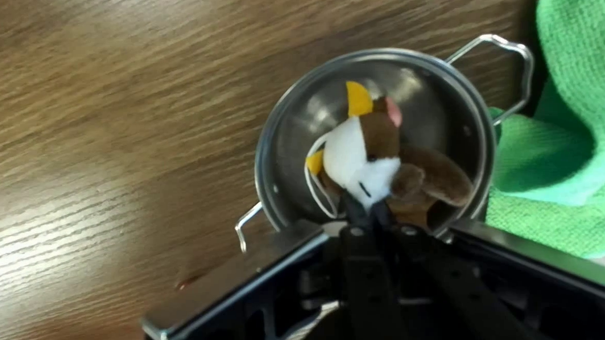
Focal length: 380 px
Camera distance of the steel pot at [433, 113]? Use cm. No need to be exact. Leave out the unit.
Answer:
17
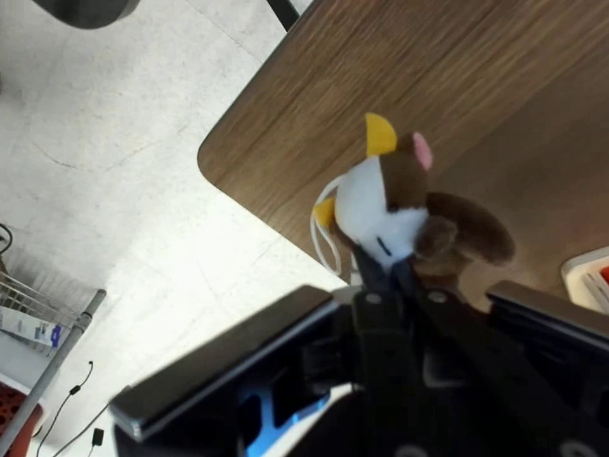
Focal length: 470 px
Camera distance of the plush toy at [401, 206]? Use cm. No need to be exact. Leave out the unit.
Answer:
15
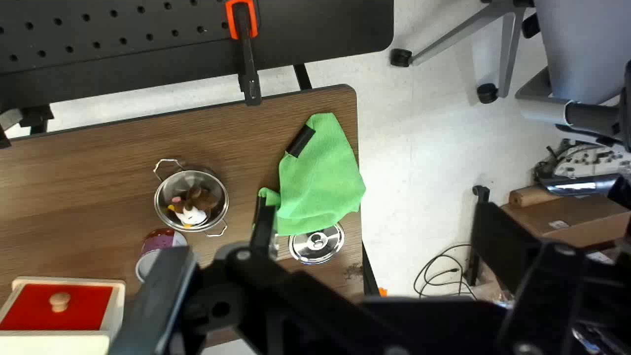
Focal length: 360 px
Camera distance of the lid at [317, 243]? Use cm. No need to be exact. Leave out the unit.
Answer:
61
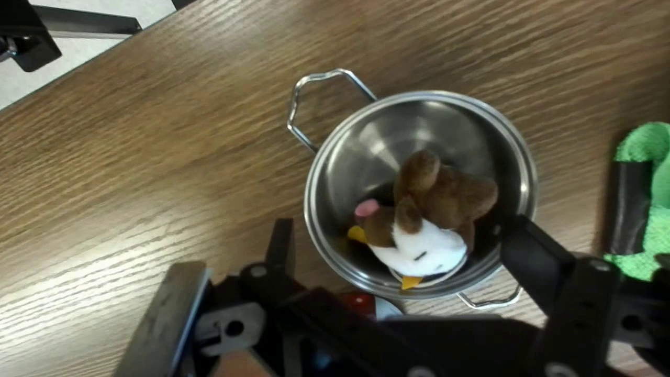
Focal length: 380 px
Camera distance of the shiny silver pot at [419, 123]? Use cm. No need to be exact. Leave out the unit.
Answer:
17
